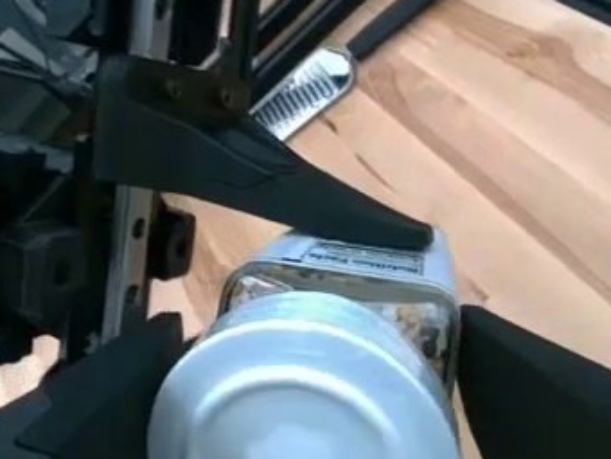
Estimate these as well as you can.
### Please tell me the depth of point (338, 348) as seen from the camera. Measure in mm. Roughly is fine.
It's roughly 72 mm from the lens.

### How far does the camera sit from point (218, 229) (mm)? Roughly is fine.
Its depth is about 505 mm.

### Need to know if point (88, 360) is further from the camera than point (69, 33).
nope

